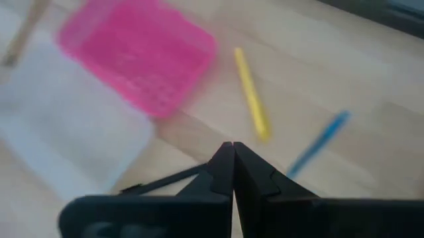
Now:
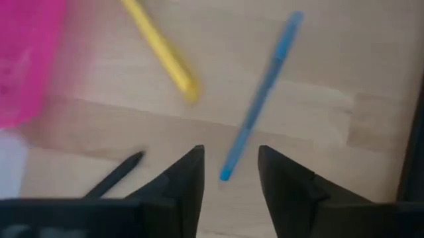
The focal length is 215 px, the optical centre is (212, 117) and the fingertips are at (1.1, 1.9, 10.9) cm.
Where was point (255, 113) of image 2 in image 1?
[300, 164]
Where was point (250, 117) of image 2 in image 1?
[296, 165]
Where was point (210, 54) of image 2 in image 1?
[282, 117]
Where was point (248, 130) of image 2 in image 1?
[292, 173]
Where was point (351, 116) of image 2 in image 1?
[369, 191]
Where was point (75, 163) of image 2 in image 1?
[171, 153]
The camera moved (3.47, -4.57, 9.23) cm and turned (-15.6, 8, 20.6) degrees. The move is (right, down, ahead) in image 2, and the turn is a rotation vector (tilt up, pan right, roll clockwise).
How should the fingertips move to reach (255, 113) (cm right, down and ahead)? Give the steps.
In image 1: (300, 164)
Lens distortion: small
With the camera's turn undone = (300, 164) rotated by (15.6, -8, -20.6) degrees = (267, 78)
Parallax in y = 78 - 113 = -35 px
Pixels from centre = 78 - 117 = -39 px
Depth = (focal length * move down - pixels from centre * move ahead) / parallax = (215 * (-4.57) - (-39) * 9.23) / (-35) = (-982.55 - (-359.97)) / (-35) = -622.58 / (-35) = 17.8 cm
Right of the camera = (x - centre x) * depth / focal length = (255 - 212) * 17.8 / 215 = 3.6 cm
Down from the camera = (y - centre y) * depth / focal length = (113 - 117) * 17.8 / 215 = -0.3 cm
From the fingertips = (right, down, depth) - fingertips = (3.6, -0.3, 17.8) - (1.1, 1.9, 10.9) = (2.5, -2.2, 6.9) cm
If I closed now, would that point be between the fingertips? no
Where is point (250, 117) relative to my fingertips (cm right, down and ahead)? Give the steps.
In image 1: (296, 165)
Lens distortion: small
With the camera's turn undone = (296, 165) rotated by (15.6, -8, -20.6) degrees = (264, 80)
Parallax in y = 80 - 117 = -37 px
Pixels from centre = 80 - 117 = -37 px
Depth = (focal length * move down - pixels from centre * move ahead) / parallax = (215 * (-4.57) - (-37) * 9.23) / (-37) = (-982.55 - (-341.51)) / (-37) = -641.04 / (-37) = 17.3 cm
Right of the camera = (x - centre x) * depth / focal length = (250 - 212) * 17.3 / 215 = 3.1 cm
Down from the camera = (y - centre y) * depth / focal length = (117 - 117) * 17.3 / 215 = 0.0 cm
From the fingertips = (right, down, depth) - fingertips = (3.1, 0.0, 17.3) - (1.1, 1.9, 10.9) = (2.0, -1.9, 6.4) cm
If I closed now, would that point be between the fingertips? no
